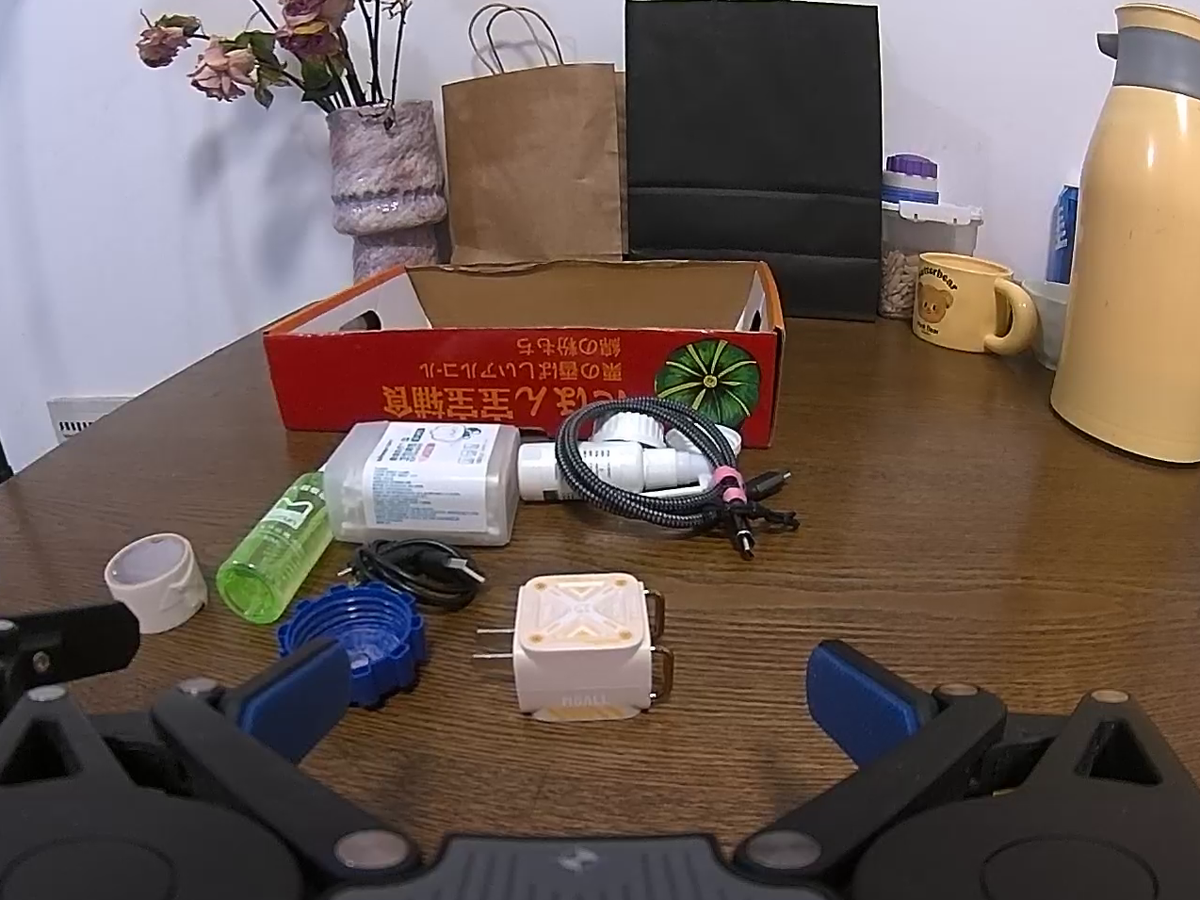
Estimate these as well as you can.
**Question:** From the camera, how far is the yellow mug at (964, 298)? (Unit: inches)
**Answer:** 21.4 in.

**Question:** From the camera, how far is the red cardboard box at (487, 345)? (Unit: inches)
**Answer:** 15.4 in.

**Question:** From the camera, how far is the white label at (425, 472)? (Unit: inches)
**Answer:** 11.7 in.

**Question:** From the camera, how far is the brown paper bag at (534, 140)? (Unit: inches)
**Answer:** 27.2 in.

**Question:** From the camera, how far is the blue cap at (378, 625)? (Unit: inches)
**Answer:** 9.9 in.

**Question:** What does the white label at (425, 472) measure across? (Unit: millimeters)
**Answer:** 54 mm.

